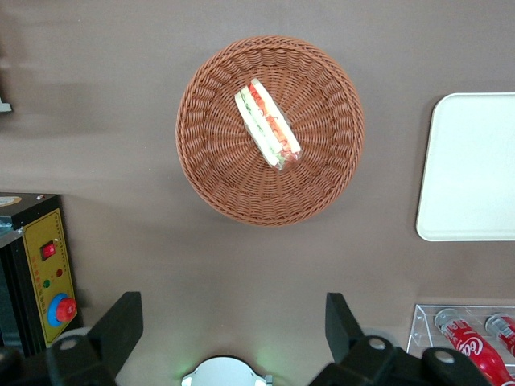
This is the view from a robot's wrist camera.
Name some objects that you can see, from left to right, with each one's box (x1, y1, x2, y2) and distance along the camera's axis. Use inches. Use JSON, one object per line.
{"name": "brown wicker basket", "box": [176, 36, 364, 226], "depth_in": 21.3}
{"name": "wrapped sandwich", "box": [235, 79, 302, 171], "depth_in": 17.2}
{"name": "white tray", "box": [417, 93, 515, 241], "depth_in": 22.2}
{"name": "red soda bottle", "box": [435, 309, 515, 386], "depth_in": 22.3}

